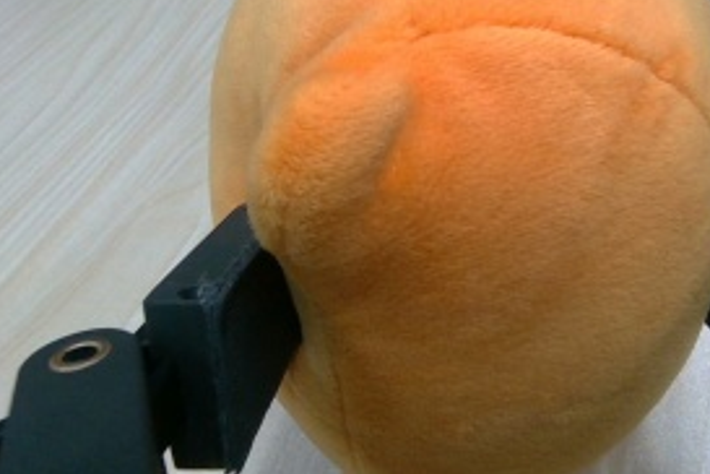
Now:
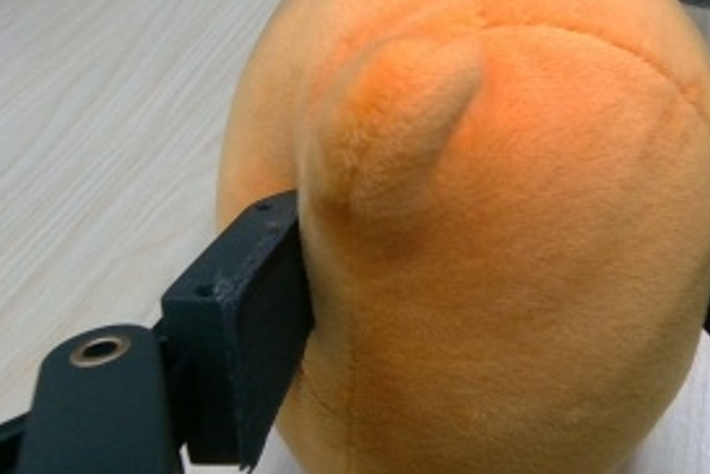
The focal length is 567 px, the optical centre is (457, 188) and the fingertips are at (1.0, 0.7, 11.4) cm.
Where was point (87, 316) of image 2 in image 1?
[95, 280]
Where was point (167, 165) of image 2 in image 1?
[190, 117]
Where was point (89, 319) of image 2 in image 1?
[98, 284]
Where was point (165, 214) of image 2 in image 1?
[186, 166]
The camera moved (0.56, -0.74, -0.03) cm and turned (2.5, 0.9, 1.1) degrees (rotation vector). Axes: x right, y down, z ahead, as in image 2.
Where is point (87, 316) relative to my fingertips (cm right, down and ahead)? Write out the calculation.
In image 1: (95, 280)
Lens distortion: small
Without the rotation = (95, 280) rotated by (-2.5, -0.9, -1.1) degrees = (81, 314)
Shift in x = 81 - 87 = -6 px, too small to triangulate
Depth ~ 19.4 cm
Right of the camera = (x - centre x) * depth / focal length = (87 - 457) * 19.4 / 567 = -12.7 cm
Down from the camera = (y - centre y) * depth / focal length = (316 - 188) * 19.4 / 567 = 4.4 cm
From the fingertips = (right, down, depth) - fingertips = (-12.7, 4.4, 19.4) - (1.0, 0.7, 11.4) = (-13.7, 3.7, 8.0) cm
Between the fingers? no
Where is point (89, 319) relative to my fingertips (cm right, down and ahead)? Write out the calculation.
In image 1: (98, 284)
Lens distortion: small
Without the rotation = (98, 284) rotated by (-2.5, -0.9, -1.1) degrees = (84, 318)
Shift in x = 84 - 89 = -5 px, too small to triangulate
Depth ~ 19.4 cm
Right of the camera = (x - centre x) * depth / focal length = (89 - 457) * 19.4 / 567 = -12.6 cm
Down from the camera = (y - centre y) * depth / focal length = (319 - 188) * 19.4 / 567 = 4.5 cm
From the fingertips = (right, down, depth) - fingertips = (-12.6, 4.5, 19.4) - (1.0, 0.7, 11.4) = (-13.6, 3.8, 8.0) cm
Between the fingers? no
